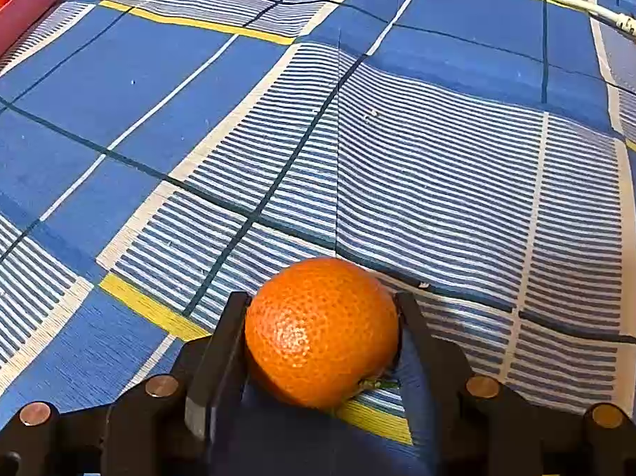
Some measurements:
the bright orange mandarin located at (320,325) width (centimetres): 3.5
